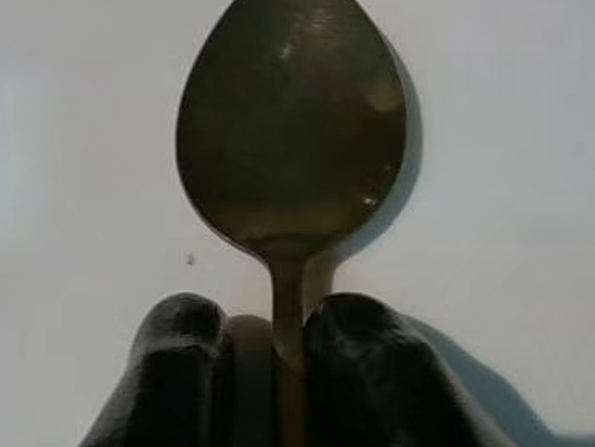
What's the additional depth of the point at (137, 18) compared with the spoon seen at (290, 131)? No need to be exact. Roughly 3 cm.
